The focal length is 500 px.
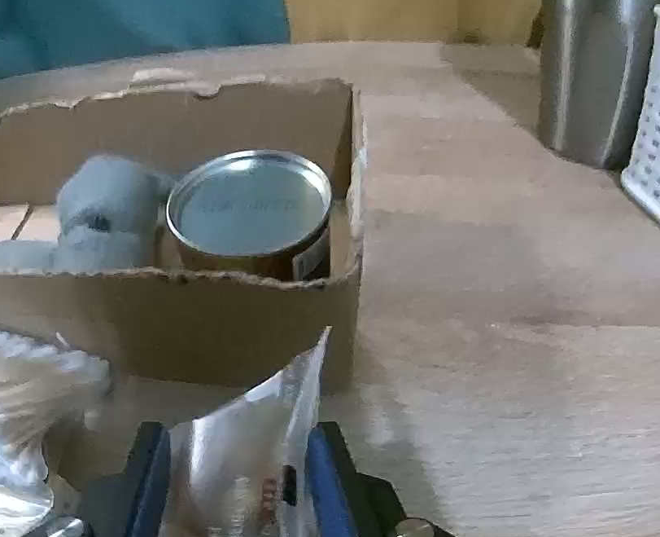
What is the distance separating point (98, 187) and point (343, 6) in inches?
12.78

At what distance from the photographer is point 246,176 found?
17.0 centimetres

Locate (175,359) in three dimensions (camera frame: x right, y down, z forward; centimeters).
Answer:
(-5.6, 3.3, 17.6)

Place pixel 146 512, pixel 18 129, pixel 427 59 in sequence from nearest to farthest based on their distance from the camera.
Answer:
pixel 146 512 → pixel 18 129 → pixel 427 59

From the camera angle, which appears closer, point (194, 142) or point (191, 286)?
point (191, 286)

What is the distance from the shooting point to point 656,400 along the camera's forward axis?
174 mm

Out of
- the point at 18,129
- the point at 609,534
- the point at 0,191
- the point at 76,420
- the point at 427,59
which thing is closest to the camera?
the point at 609,534

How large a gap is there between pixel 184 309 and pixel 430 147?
0.21 meters

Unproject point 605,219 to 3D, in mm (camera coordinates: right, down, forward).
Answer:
(157, -29, 253)

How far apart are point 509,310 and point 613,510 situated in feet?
0.32

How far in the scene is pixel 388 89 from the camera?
0.37 meters

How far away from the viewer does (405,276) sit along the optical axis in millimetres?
226

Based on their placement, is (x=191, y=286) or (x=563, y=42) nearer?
(x=191, y=286)

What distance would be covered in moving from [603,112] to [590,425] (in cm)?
18.8

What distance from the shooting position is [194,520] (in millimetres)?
106

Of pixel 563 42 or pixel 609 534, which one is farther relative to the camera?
pixel 563 42

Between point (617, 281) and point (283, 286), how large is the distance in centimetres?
17.7

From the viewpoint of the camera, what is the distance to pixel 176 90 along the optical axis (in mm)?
222

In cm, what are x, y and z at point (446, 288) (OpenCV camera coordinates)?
(5.2, 0.8, 22.0)

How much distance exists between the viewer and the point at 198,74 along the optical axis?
41.1 centimetres

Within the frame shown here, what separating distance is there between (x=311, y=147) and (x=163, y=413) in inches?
5.46

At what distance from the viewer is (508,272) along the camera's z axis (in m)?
0.23

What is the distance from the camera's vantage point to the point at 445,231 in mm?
248
